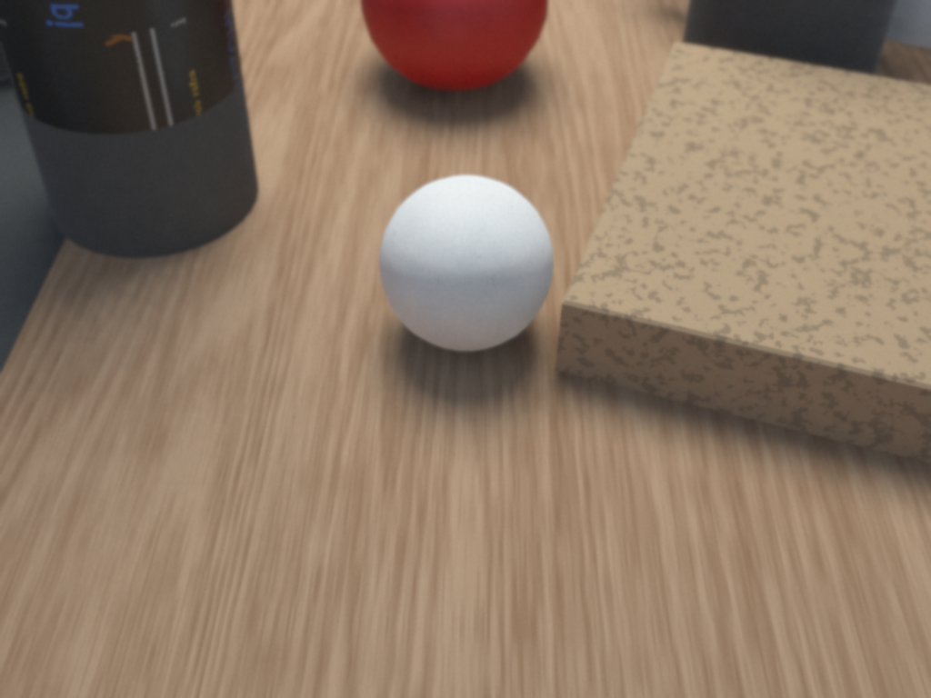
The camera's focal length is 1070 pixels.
Q1. Find the distance between the ball seen at (466,263) and the camera. A rough figure will do. Write numbers in words.
A1. Twenty-four centimetres.

Q2. What's the depth of the spot at (910,560) in this frame? A rough figure will do. Write numbers in words.
A2. Twenty-three centimetres.

Q3. What is the depth value of the spot at (626,275)? A rough figure will do. Write numbers in words.
A3. Twenty-six centimetres.

Q4. What's the depth to the spot at (547,21)? A rough figure will do. Write numbers in words.
A4. Forty centimetres.

Q5. Where along the depth axis is the spot at (168,481), counting from the camera? A rough figure will do. Write numbers in words.
A5. Twenty-four centimetres.

Q6. Does the spot at (375,279) lie farther from the camera than the spot at (449,478)? Reply YES or NO.
A6. YES.

